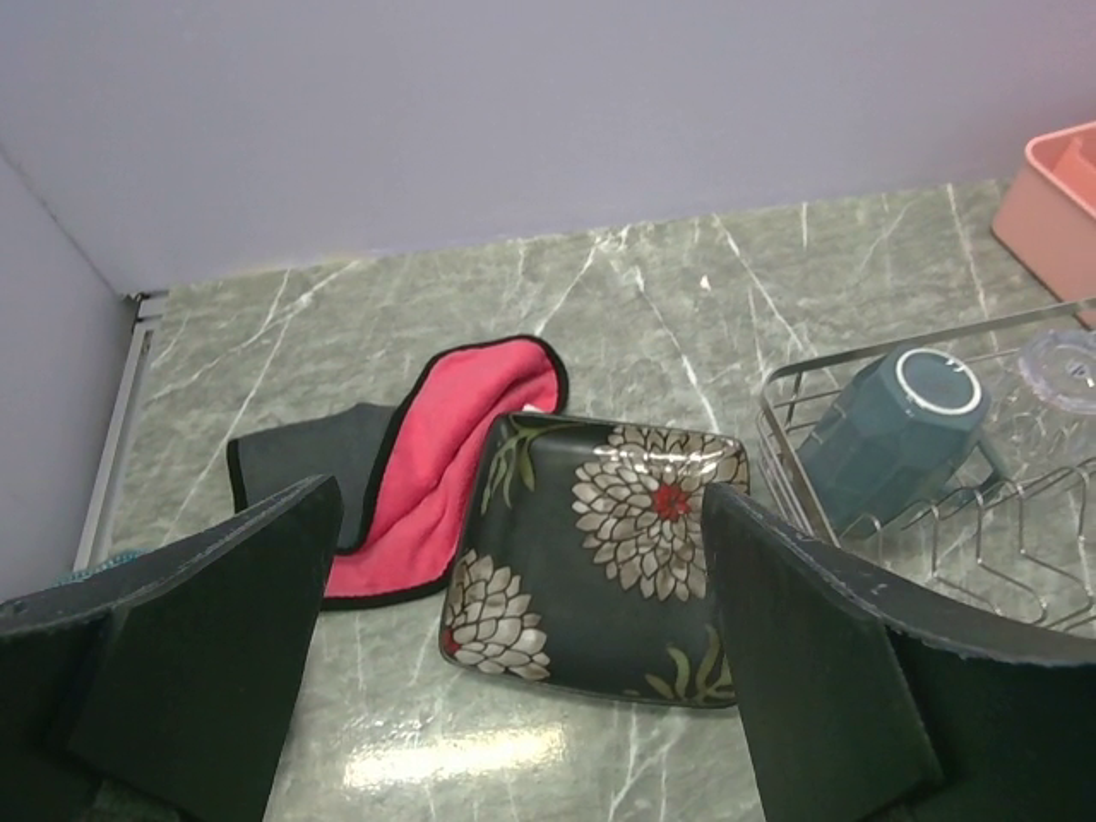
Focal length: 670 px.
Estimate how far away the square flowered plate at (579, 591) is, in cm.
47.6
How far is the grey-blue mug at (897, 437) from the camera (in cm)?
41.1
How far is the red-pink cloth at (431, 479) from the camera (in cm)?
50.2
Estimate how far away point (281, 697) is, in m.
0.119
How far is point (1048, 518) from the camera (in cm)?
47.4
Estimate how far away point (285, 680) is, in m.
0.119
